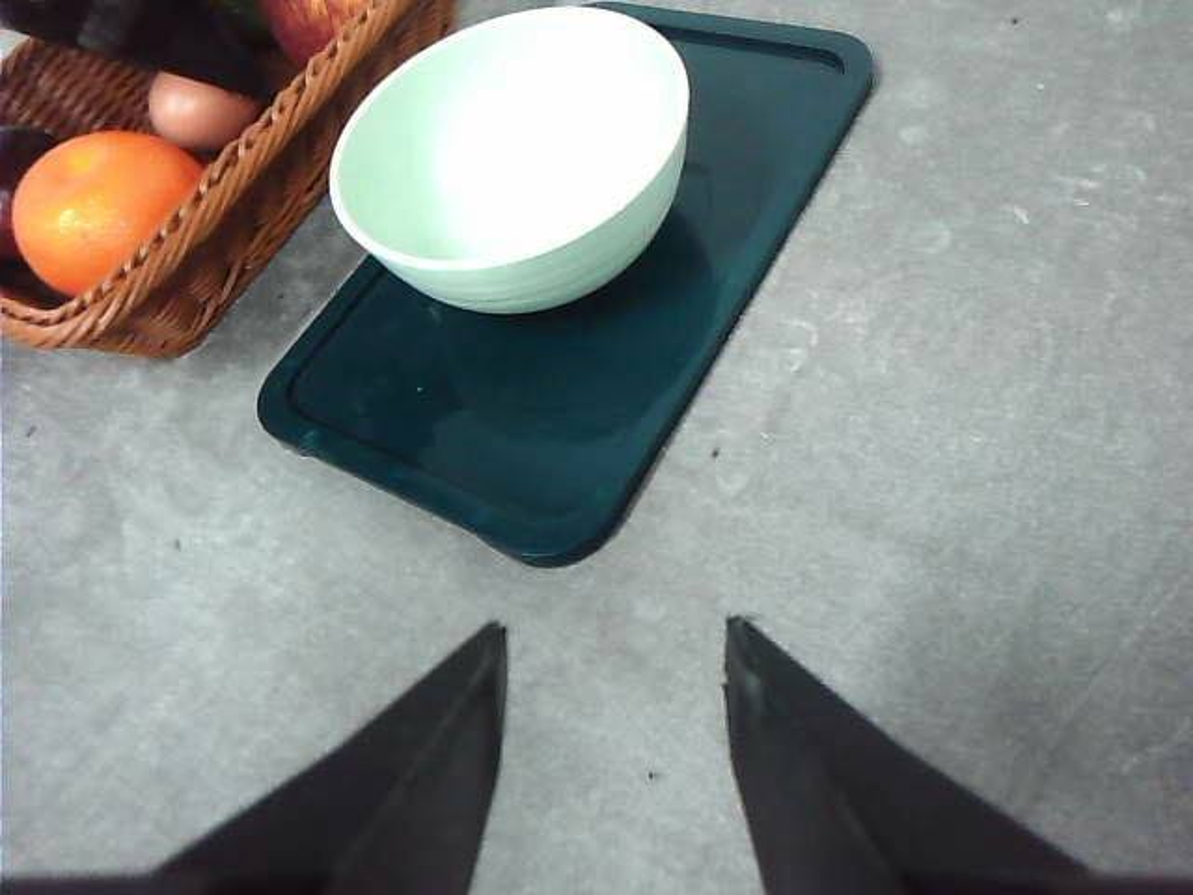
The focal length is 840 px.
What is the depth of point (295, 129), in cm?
34.0
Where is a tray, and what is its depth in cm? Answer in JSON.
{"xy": [519, 427], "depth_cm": 30.8}
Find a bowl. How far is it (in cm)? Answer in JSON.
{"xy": [507, 168], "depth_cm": 35.4}
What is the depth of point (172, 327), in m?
0.352
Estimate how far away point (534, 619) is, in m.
0.273
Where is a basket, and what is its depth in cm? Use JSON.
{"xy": [172, 289], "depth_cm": 33.7}
